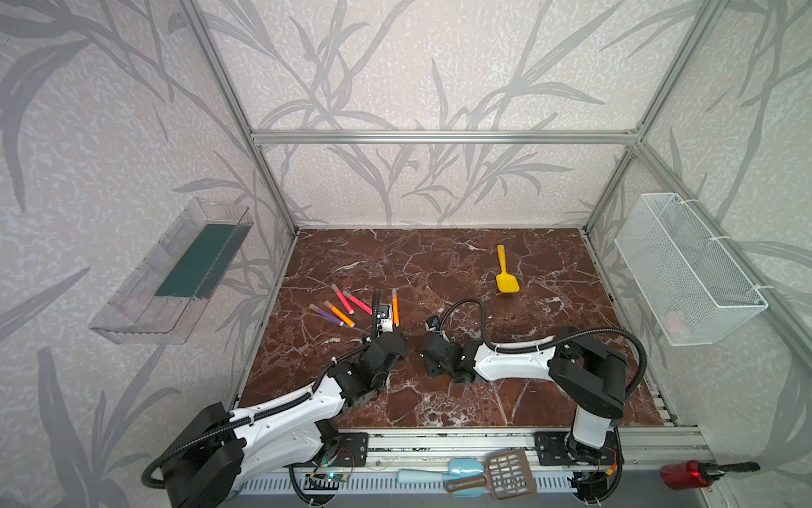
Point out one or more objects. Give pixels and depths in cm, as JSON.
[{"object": "orange highlighter lone", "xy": [350, 323], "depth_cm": 96.4}, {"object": "purple highlighter", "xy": [314, 307], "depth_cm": 100.1}, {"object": "red bottle black nozzle", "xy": [685, 474], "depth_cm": 64.4}, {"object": "yellow plastic scoop", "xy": [506, 282], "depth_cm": 106.0}, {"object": "aluminium front rail", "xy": [385, 445], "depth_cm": 76.8}, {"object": "brown slotted litter scoop", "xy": [509, 475], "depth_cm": 72.4}]
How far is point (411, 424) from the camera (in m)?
0.792
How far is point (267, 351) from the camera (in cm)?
91.7
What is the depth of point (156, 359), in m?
0.660
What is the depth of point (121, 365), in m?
0.586
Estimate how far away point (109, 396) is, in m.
0.563
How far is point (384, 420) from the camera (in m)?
0.800
